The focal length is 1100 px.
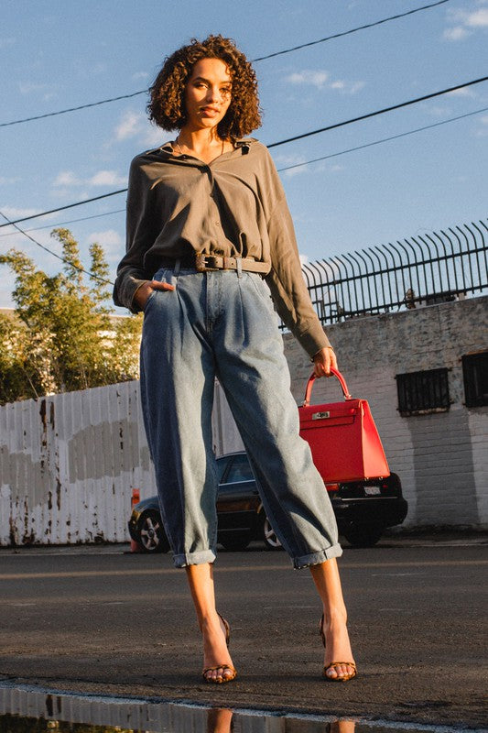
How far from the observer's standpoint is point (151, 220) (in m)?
3.83

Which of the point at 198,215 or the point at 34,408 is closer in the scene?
the point at 198,215

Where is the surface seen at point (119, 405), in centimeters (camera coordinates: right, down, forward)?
(-220, 69, 1950)

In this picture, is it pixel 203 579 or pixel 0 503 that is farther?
pixel 0 503

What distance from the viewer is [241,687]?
3.37 meters

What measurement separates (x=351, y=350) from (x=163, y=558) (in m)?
6.33

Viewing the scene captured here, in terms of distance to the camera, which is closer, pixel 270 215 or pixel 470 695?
pixel 470 695

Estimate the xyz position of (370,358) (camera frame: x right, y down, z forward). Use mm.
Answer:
(2096, -129, 18312)

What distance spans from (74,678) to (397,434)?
14203mm

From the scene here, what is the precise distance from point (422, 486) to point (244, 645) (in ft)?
42.6

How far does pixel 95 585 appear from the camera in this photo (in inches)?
347

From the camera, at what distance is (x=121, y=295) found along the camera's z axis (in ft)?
12.6

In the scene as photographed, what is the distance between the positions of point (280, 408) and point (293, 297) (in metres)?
0.49

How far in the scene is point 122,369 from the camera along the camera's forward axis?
37375mm

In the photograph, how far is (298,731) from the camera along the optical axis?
2734mm

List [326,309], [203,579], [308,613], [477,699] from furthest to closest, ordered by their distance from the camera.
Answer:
[326,309] → [308,613] → [203,579] → [477,699]

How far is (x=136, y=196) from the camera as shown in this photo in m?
3.85

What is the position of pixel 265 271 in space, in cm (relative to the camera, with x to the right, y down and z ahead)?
(8, -33, 380)

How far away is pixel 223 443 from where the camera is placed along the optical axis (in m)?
18.1

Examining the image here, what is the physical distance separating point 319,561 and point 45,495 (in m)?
17.6

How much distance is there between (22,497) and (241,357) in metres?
18.2

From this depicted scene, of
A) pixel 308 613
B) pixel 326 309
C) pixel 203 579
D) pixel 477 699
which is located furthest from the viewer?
pixel 326 309

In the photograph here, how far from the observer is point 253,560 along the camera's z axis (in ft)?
38.1
